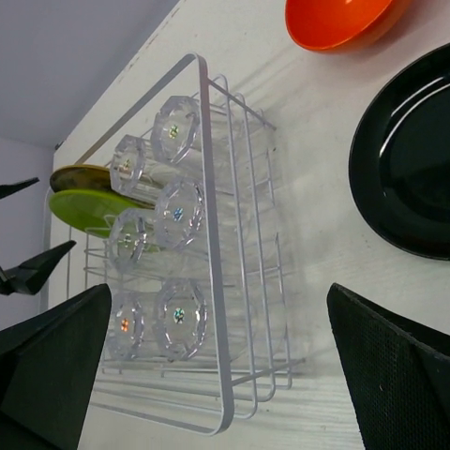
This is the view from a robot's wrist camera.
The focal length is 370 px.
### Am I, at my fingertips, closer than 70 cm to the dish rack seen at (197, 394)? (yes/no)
Yes.

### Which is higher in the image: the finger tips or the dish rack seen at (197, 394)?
The finger tips.

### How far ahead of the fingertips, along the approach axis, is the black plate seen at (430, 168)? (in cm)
12.0 cm.

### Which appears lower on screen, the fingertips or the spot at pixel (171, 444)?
The spot at pixel (171, 444).

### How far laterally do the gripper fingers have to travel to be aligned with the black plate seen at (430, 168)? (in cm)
Right 15.2 cm.

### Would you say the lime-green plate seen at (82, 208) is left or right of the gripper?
Left.

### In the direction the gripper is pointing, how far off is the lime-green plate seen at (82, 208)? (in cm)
23.7 cm.

